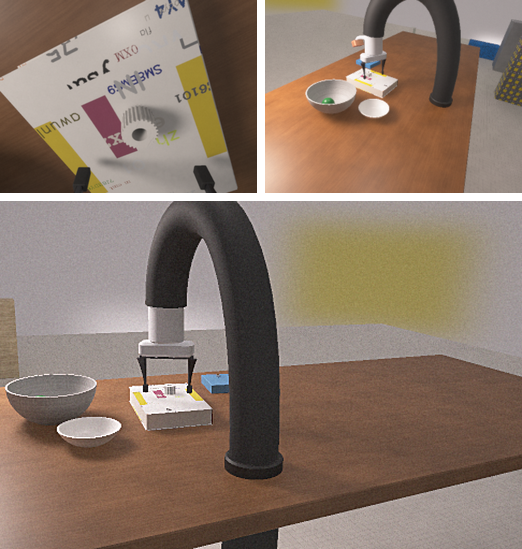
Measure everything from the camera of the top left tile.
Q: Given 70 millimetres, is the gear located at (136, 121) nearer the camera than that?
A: no
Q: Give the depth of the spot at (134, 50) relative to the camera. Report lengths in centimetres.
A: 10.5 centimetres
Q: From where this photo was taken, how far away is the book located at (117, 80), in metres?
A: 0.113 metres
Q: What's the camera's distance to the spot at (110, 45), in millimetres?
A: 103 millimetres
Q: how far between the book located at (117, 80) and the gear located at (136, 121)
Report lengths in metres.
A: 0.029 metres
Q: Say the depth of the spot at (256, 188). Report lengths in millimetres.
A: 219 millimetres
